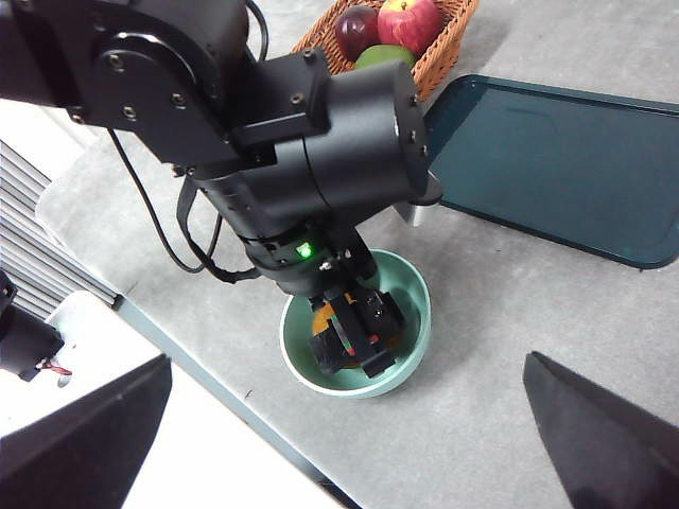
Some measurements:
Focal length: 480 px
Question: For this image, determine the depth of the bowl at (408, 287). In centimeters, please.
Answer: The camera is 37.8 cm from the bowl at (408, 287).

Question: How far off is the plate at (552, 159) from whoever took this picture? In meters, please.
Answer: I'd say 0.435 m.

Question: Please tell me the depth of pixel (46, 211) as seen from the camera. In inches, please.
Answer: About 27.9 in from the camera.

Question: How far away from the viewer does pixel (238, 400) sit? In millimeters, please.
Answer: The camera is 424 mm from pixel (238, 400).

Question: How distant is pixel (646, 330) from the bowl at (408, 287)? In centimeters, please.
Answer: 16.7 cm or so.

